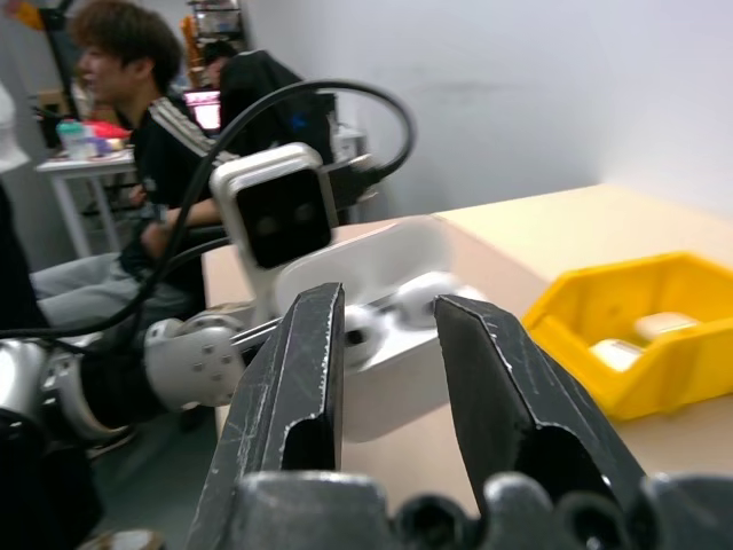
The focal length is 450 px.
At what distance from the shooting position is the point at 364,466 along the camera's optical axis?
1.020 ft

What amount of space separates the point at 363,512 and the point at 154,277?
0.234 metres

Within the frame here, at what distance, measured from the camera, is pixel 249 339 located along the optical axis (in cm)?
25.9

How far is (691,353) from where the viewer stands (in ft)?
0.981

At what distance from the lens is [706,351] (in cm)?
30.2

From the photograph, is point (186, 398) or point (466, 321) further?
point (186, 398)

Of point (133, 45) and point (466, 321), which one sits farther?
point (133, 45)

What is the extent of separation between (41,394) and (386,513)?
0.289 meters

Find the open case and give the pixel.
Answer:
(384, 315)

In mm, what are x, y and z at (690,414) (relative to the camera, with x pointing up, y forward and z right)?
(-100, 320, 236)

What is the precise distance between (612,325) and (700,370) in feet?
0.315

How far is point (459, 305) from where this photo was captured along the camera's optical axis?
0.278 feet

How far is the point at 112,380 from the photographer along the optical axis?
26.0 centimetres

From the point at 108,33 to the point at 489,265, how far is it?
38.77 inches

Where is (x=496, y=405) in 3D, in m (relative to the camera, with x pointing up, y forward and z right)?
(-0.019, 0.067, 0.020)

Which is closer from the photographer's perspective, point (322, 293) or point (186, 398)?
point (322, 293)

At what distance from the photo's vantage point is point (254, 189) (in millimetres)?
190

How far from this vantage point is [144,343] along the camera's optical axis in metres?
0.263
